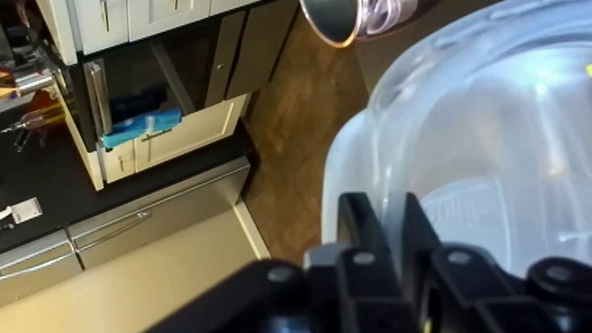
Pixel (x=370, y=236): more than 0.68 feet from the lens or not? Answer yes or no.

no

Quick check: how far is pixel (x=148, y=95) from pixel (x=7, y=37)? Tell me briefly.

As the crow flies, pixel (x=148, y=95) to pixel (x=7, y=37) is 1.8 feet.

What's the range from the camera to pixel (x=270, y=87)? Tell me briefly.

The z-distance from the camera to pixel (x=270, y=87) is 8.7 feet.

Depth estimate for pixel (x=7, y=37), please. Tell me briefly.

Judging by eye, pixel (x=7, y=37) is 7.3 feet from the camera.

